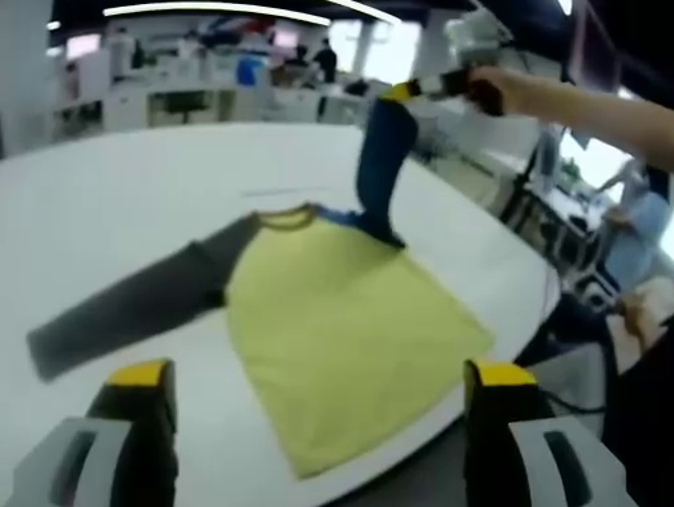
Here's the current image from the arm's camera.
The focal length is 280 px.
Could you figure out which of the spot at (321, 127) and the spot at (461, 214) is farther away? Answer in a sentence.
Of the spot at (321, 127) and the spot at (461, 214), the one with the larger depth is the spot at (321, 127).
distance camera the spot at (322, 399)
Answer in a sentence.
The camera is separated from the spot at (322, 399) by 287 millimeters.
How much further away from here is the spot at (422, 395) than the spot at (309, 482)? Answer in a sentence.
How much farther the spot at (422, 395) is than the spot at (309, 482) from the camera: 106 millimeters.
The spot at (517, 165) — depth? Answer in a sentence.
Looking through the camera, the spot at (517, 165) is about 2111 millimeters away.
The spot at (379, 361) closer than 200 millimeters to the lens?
no
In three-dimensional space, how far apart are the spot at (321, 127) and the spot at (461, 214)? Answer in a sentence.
From the spot at (321, 127) to the spot at (461, 214) it is 773 millimeters.
